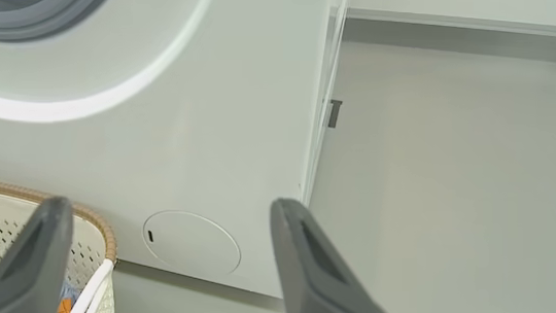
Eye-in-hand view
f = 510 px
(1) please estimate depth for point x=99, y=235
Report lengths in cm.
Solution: It's roughly 45.0 cm from the lens.
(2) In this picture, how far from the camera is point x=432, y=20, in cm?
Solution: I'd say 101.6 cm.
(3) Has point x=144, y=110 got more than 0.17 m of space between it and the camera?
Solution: Yes
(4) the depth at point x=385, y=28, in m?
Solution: About 1.125 m from the camera.
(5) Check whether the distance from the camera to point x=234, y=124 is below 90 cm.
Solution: Yes
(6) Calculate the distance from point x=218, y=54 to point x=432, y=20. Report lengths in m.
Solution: ~0.724 m
